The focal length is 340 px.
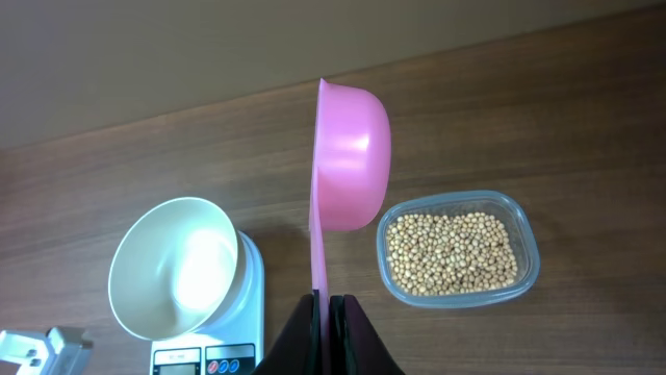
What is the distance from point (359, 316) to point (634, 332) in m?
0.431

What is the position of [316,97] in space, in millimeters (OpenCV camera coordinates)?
(-22, -155, 586)

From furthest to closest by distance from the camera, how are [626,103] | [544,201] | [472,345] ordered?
[626,103] → [544,201] → [472,345]

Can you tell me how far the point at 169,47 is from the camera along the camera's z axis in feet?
1.721

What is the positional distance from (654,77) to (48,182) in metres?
1.024

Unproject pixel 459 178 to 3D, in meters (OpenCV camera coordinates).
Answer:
(0.179, -0.012, 0.465)

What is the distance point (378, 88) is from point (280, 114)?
0.568 feet

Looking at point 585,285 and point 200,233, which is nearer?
point 585,285

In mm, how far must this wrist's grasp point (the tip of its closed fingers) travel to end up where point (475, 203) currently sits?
333

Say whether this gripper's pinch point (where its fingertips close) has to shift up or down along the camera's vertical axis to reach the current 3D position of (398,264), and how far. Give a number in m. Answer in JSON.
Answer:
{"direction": "down", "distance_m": 0.049}

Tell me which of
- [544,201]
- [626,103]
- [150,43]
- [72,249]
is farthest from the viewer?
[72,249]

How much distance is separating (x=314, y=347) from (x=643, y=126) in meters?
0.568

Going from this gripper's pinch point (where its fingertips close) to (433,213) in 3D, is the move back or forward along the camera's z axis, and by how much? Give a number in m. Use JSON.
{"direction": "forward", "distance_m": 0.302}

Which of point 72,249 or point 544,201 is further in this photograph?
point 72,249

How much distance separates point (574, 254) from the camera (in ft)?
1.288

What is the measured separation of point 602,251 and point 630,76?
270mm

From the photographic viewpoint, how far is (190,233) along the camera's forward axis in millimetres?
460

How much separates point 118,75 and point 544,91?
2.234ft

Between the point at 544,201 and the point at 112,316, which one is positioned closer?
the point at 544,201

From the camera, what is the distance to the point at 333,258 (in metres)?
0.456

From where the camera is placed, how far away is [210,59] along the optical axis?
553mm

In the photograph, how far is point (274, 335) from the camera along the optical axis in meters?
0.430

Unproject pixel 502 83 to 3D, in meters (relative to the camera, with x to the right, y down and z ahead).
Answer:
(0.265, -0.158, 0.515)

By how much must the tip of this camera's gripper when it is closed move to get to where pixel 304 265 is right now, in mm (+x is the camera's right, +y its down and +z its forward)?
(-34, 72, 367)

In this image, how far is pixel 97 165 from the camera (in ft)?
2.097

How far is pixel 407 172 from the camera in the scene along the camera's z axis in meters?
0.487

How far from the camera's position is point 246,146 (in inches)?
22.64
